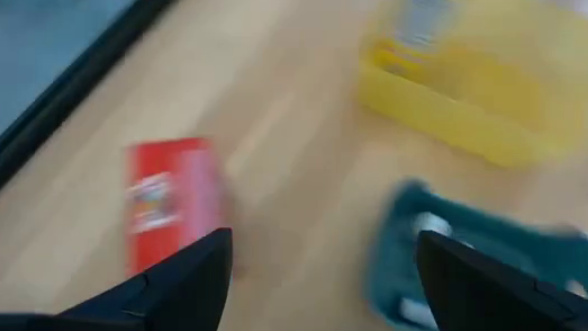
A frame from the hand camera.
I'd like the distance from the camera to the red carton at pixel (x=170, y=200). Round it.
Approx. 7 inches
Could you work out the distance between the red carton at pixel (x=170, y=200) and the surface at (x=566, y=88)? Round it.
Approx. 15 inches
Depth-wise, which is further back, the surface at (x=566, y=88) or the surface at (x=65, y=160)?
The surface at (x=566, y=88)
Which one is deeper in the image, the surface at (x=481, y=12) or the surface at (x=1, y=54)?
The surface at (x=1, y=54)
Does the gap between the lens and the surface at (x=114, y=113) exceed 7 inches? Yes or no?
Yes
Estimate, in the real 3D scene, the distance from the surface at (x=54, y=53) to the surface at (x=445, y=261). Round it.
Approx. 61 inches
